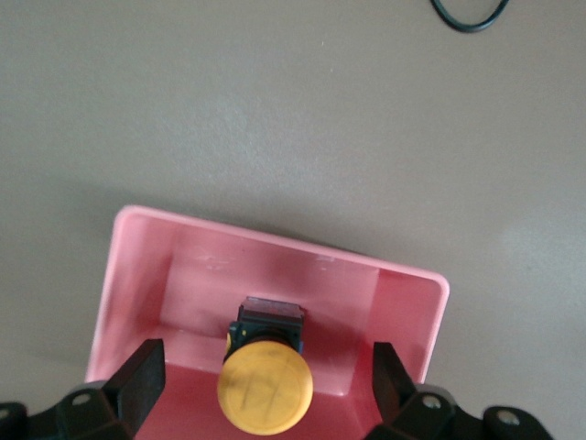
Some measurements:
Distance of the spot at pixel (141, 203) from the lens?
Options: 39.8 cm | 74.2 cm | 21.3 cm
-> 21.3 cm
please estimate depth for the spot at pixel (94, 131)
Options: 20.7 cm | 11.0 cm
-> 20.7 cm
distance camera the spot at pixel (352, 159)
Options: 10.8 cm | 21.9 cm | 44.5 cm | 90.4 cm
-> 21.9 cm
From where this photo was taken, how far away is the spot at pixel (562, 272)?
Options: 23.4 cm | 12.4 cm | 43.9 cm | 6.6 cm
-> 23.4 cm
